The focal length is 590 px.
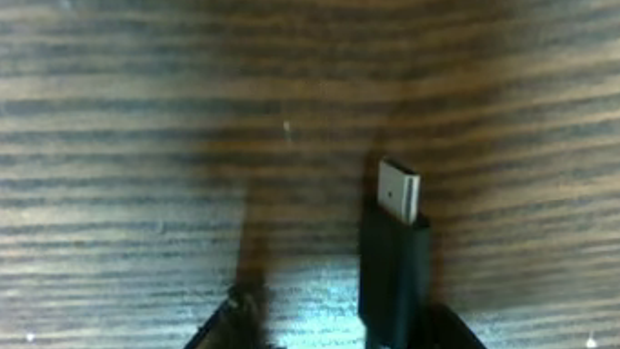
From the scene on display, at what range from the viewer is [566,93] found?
0.271 ft

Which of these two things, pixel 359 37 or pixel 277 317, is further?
pixel 277 317

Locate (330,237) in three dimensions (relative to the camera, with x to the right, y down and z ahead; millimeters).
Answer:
(3, 10, 95)

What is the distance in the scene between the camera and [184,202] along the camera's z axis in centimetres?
9.4

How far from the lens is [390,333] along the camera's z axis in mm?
94

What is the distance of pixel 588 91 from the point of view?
0.269ft

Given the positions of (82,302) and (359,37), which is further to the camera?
(82,302)

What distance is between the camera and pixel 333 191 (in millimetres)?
92

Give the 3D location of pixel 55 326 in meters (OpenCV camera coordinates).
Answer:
(-0.043, 0.026, 0.106)

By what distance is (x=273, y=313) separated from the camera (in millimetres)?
102

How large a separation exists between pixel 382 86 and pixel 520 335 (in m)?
0.05

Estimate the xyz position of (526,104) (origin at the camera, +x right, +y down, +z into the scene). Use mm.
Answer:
(32, -10, 84)

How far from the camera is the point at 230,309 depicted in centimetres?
9.0

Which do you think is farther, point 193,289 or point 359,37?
point 193,289

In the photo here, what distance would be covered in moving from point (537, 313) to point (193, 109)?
65mm

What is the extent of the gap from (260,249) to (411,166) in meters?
0.03

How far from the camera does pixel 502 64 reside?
81mm

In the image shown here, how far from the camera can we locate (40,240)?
99 millimetres
